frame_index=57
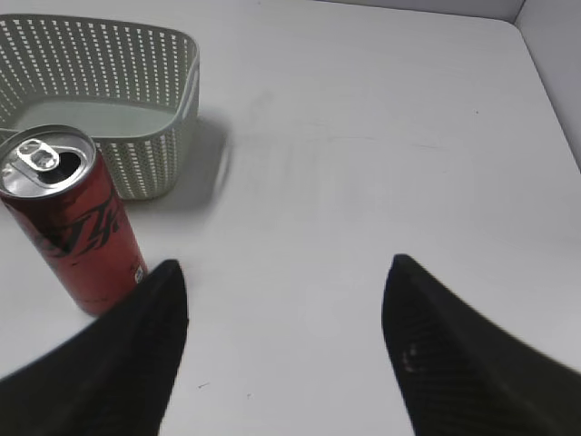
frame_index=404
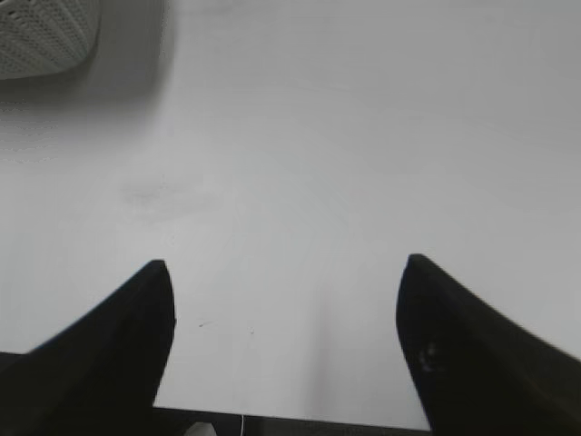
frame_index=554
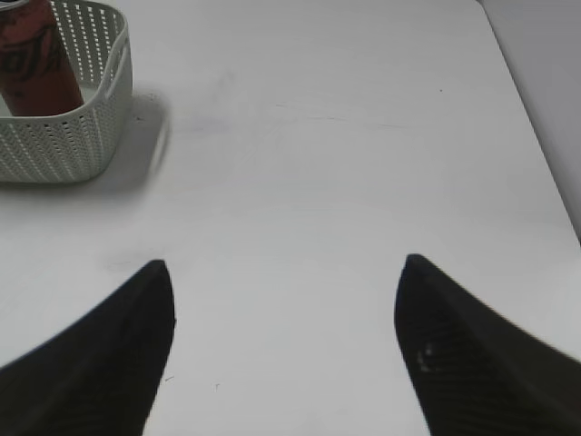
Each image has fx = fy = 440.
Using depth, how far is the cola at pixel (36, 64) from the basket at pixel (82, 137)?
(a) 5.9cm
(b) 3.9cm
(a)

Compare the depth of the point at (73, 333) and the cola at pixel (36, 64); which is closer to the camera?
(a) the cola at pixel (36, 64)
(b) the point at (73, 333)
(b)

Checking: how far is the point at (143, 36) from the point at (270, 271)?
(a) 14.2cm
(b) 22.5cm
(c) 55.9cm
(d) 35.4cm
(d)

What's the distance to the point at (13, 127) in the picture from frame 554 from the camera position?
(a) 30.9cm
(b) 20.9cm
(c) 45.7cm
(a)

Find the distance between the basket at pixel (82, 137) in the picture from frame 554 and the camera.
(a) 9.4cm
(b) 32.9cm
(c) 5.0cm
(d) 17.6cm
(b)

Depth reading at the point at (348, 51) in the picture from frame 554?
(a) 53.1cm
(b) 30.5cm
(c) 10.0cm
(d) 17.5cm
(a)

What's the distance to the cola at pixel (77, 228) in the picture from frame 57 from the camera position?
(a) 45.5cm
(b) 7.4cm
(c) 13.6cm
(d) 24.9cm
(d)

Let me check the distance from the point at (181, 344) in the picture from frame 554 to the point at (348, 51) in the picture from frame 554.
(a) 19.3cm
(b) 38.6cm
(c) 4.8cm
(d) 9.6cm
(b)

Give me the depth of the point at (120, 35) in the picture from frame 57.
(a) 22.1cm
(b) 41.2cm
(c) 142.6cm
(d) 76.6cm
(b)

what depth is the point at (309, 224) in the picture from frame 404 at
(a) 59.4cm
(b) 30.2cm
(b)

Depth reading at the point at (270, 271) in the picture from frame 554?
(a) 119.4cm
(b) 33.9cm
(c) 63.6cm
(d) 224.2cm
(b)

